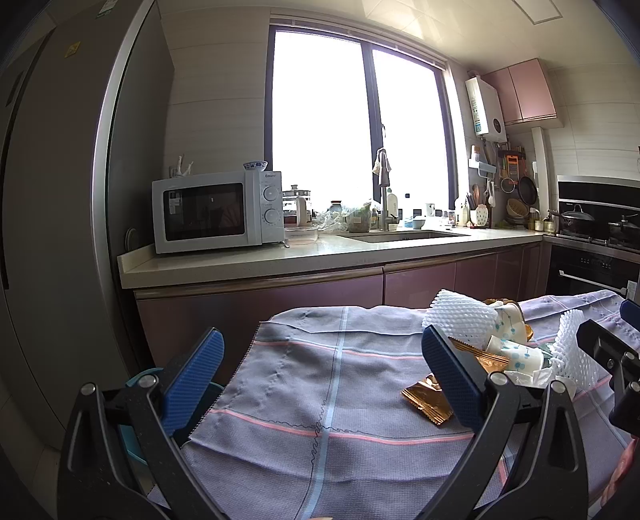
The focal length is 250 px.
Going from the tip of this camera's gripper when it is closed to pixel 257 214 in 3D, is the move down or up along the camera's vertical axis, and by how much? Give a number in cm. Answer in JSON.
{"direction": "up", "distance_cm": 17.5}

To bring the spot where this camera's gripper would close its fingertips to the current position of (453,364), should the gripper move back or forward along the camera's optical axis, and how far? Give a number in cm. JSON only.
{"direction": "back", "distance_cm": 5.3}

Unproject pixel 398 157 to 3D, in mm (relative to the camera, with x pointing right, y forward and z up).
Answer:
(508, 1502, 676)

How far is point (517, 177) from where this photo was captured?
5.142 ft

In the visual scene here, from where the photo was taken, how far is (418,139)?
5.047ft

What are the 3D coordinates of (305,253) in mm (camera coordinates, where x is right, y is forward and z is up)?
(-48, 679, 13)

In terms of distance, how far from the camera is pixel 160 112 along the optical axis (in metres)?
0.78

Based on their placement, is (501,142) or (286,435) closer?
(286,435)

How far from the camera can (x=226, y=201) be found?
0.73 m

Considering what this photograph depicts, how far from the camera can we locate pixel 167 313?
1.770 ft

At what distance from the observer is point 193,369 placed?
0.08 m

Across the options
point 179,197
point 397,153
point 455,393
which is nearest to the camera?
point 455,393

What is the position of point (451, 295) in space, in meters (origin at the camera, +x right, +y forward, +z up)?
(0.201, 0.345, -0.058)

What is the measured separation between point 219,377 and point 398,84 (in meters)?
2.00

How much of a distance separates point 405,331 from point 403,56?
199.4 centimetres

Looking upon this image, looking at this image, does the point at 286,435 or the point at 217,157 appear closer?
the point at 286,435

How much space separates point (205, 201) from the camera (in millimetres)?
715

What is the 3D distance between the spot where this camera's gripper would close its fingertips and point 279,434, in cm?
14.6

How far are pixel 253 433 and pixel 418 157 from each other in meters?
1.80

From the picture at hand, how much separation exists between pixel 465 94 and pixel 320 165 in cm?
147.2

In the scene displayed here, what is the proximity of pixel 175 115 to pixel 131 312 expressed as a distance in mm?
945

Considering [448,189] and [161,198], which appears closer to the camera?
[161,198]

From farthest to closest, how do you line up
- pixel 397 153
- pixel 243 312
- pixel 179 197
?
pixel 397 153 > pixel 179 197 > pixel 243 312

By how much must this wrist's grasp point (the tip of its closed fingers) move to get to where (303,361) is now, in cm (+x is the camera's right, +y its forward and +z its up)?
(-2.4, 17.6, -10.2)

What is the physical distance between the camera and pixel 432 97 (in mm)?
1530

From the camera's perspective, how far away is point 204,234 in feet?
2.40

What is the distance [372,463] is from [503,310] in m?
0.30
